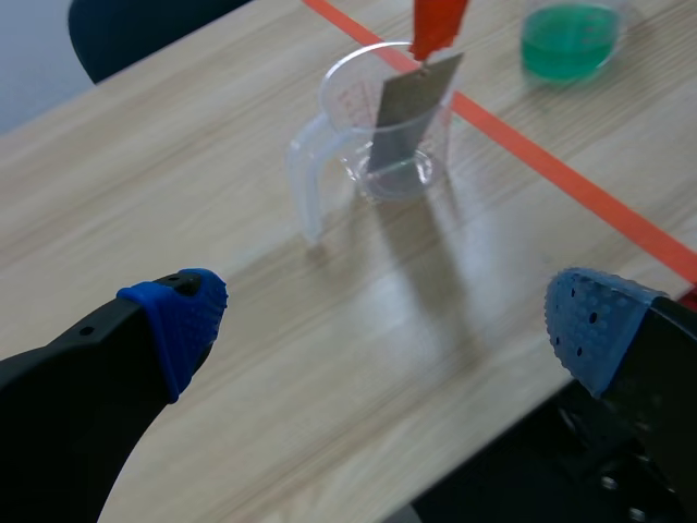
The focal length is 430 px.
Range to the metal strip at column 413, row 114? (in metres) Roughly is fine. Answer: It's roughly 0.26 metres from the lens.
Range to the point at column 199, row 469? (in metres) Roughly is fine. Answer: It's roughly 0.26 metres from the lens.
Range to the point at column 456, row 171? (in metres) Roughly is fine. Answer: It's roughly 0.34 metres from the lens.
